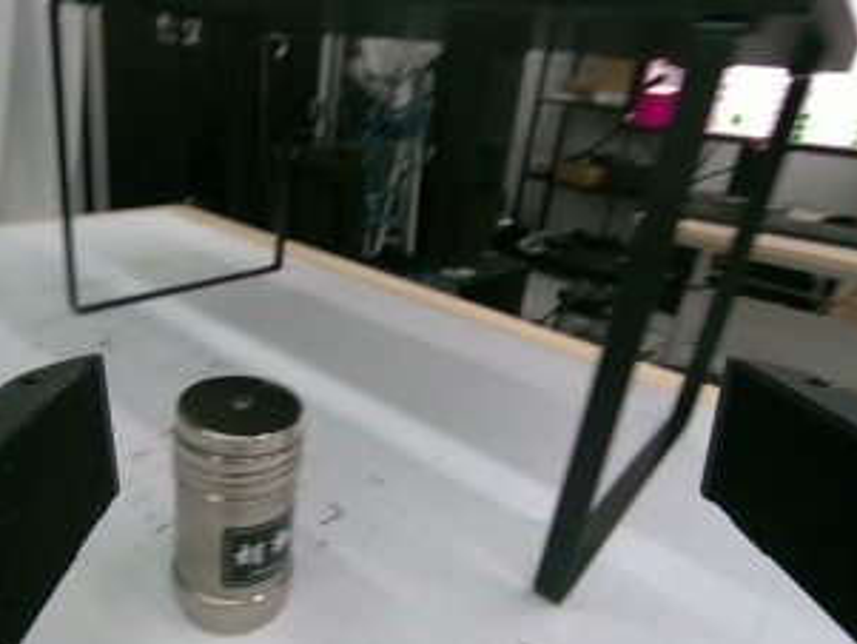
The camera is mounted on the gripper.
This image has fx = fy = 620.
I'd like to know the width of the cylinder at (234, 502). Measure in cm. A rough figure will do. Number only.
4
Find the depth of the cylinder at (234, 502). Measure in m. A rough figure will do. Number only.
0.19
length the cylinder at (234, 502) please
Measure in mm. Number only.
87
